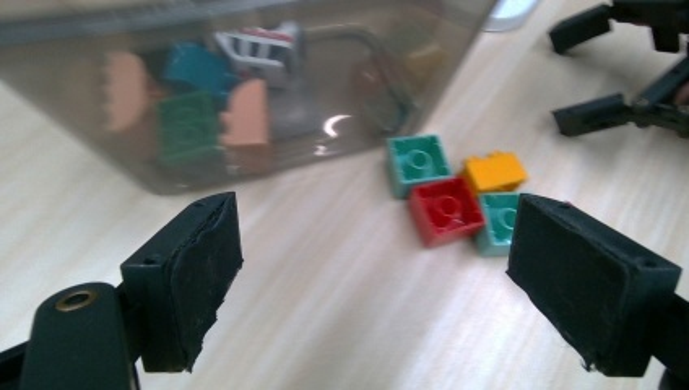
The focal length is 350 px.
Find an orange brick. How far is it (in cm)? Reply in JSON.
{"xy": [494, 171], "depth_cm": 20.1}
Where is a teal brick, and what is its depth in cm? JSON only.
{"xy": [418, 160], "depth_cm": 21.9}
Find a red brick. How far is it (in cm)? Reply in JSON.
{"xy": [446, 210], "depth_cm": 20.7}
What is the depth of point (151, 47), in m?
0.12
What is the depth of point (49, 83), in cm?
12.1
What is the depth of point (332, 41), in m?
0.14
